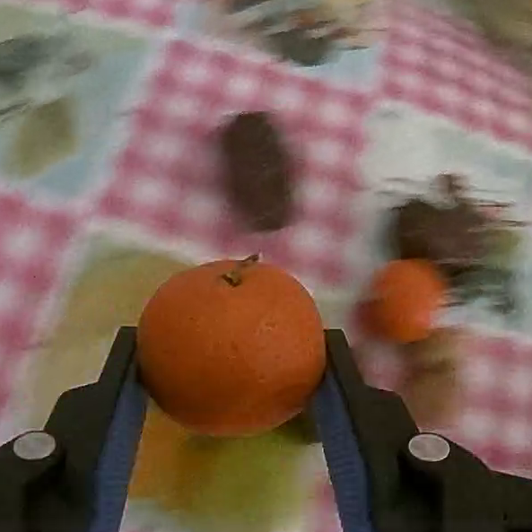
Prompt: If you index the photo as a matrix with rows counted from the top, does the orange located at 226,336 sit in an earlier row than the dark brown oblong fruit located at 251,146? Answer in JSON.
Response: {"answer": "no"}

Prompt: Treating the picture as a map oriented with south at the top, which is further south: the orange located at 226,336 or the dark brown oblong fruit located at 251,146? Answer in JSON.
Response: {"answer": "the dark brown oblong fruit"}

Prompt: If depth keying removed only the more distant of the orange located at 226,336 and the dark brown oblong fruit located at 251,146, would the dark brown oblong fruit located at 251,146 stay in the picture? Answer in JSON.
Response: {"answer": "no"}

